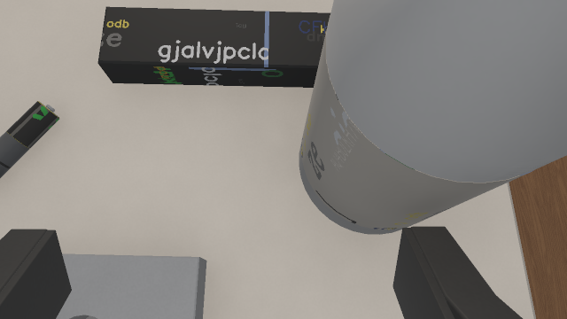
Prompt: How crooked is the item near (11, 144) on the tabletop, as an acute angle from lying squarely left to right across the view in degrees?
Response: 53

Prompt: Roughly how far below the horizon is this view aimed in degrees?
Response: 73

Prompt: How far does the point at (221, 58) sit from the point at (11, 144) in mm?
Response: 87

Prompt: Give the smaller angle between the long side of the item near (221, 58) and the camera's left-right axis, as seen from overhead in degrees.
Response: 0

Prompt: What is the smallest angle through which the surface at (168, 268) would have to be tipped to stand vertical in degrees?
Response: 90

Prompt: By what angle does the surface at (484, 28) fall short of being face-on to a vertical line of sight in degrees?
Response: 60

